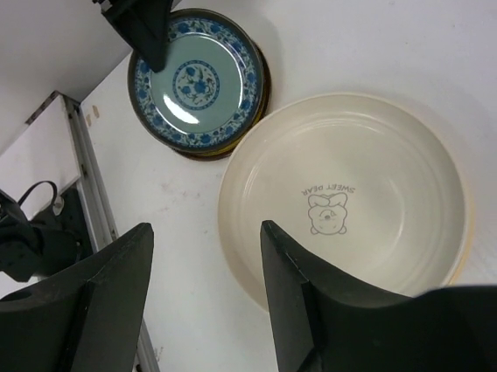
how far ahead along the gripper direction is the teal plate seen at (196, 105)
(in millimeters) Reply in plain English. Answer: Along the gripper's pointing direction, the teal plate seen at (196, 105) lies ahead of the fingertips by 225 millimeters.
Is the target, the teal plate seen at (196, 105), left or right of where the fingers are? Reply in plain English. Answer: Aligning the TCP with the teal plate seen at (196, 105) requires a shift to the left.
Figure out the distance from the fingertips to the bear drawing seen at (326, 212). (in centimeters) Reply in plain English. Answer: From the end effector fingertips to the bear drawing seen at (326, 212) it is 17.7 centimeters.
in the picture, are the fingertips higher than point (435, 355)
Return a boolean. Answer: True.
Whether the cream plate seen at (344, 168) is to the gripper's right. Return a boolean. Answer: True
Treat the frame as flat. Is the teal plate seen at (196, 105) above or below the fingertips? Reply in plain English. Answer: The teal plate seen at (196, 105) appears above the fingertips in the frame.
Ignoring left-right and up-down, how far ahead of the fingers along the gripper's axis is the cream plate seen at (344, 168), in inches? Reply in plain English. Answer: Only counting the approach direction, the cream plate seen at (344, 168) is forward of the fingertip plane by 4.7 inches.
